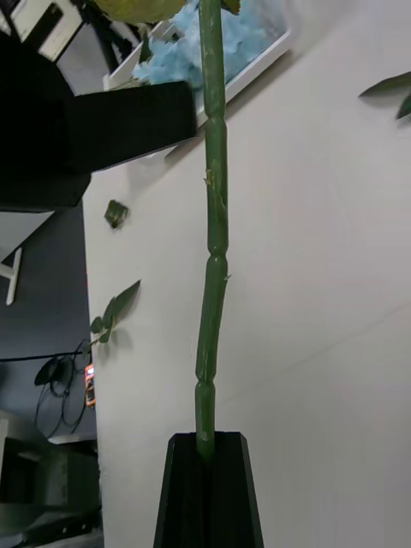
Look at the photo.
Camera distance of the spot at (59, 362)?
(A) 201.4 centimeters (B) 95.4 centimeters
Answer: (A)
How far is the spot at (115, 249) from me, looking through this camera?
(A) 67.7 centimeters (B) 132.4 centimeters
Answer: (A)
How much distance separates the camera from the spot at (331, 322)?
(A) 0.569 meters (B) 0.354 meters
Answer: (B)
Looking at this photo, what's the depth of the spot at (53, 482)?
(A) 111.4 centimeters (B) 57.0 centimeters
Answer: (B)
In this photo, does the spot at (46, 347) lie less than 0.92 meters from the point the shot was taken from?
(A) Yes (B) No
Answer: (B)
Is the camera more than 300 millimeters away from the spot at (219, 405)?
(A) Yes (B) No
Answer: (A)
